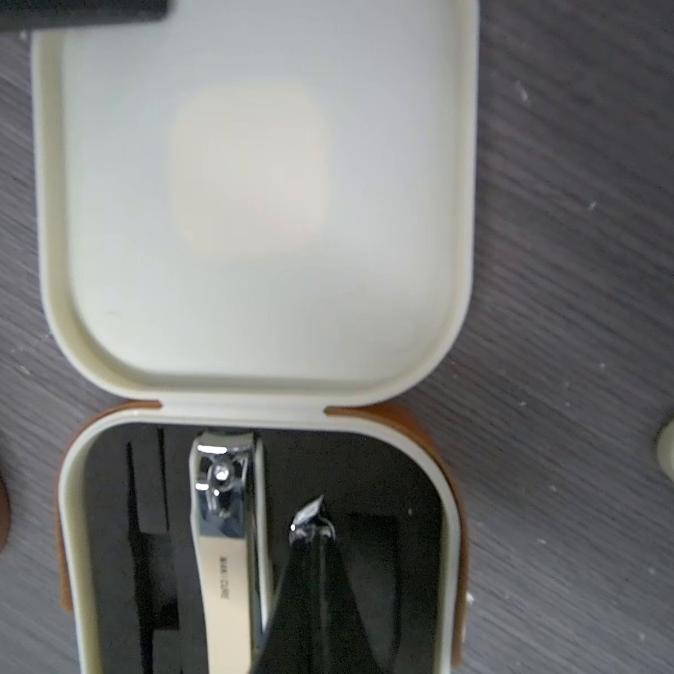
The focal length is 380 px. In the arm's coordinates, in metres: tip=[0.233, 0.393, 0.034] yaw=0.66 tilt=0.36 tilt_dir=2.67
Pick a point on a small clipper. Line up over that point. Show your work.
Small clipper: pixel (227, 457)
Spot straight below the gripper: (328, 550)
Offset right in the image ≈ -0.024 m
Offset up in the image ≈ 0.023 m
Image right, in the arm's axes = (cos(yaw), sin(yaw)) = (cos(0.66), sin(0.66)) = (0.790, 0.613)
Image up, in the arm's axes = (-sin(yaw), cos(yaw)) = (-0.613, 0.790)
Move = offset right · image right + offset up · image up = -0.024 · (0.790, 0.613) + 0.023 · (-0.613, 0.790) = (-0.033, 0.003) m
New position = tip + move = (0.233, 0.393) + (-0.033, 0.003) = (0.200, 0.396) m
Length of the move = √((-0.033)² + 0.003²) = 0.033 m
Lined up to begin with (within 0.02 m)? 0.033 ≥ 0.02, so no
